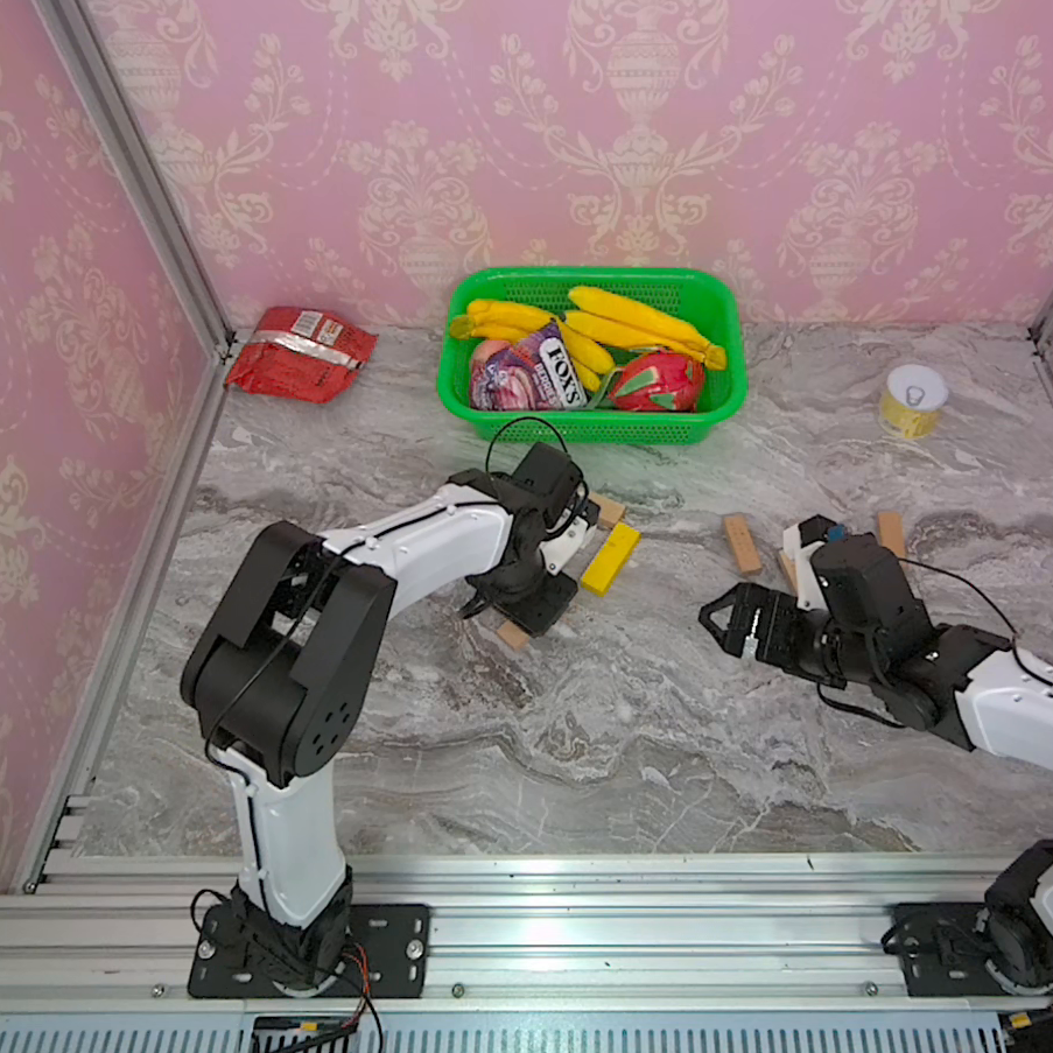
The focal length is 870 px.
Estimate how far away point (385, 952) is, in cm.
75.3
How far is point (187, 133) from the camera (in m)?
1.024
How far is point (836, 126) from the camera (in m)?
1.007
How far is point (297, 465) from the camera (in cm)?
109.2
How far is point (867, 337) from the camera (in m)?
1.231
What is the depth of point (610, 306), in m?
1.128
